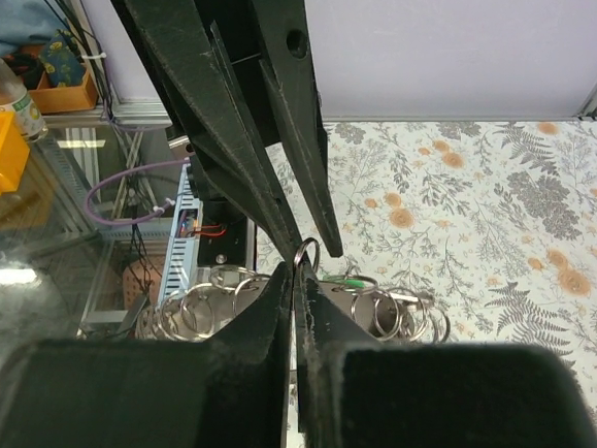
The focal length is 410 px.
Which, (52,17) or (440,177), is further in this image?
(52,17)

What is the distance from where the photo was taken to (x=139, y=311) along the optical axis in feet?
1.798

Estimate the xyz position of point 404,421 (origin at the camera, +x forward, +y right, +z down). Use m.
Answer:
(0.030, 0.008, 0.015)

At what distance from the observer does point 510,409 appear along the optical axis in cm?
3.1

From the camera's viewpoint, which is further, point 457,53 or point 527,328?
point 457,53

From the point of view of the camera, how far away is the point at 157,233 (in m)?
0.628

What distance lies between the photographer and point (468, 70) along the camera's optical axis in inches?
31.45

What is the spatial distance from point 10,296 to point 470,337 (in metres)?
0.630

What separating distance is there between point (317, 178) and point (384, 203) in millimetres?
537

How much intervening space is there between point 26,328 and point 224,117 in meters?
0.537

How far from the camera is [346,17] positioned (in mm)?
707

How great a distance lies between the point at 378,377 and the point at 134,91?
2.915ft

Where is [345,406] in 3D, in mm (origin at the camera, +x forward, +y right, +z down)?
(32, 4, 14)

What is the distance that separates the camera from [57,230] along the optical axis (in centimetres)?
62.5

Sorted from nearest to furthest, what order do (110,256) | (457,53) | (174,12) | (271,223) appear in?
(174,12) < (271,223) < (110,256) < (457,53)

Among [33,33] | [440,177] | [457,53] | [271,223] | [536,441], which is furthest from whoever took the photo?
[33,33]

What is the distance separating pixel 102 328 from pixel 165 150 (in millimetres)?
352

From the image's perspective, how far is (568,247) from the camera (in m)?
0.627

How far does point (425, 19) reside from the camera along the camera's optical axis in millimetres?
714

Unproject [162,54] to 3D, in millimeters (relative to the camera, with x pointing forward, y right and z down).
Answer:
(133, -45, -56)

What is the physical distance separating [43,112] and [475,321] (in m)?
0.852

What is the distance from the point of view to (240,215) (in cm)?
62.9

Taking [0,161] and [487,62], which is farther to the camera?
[487,62]
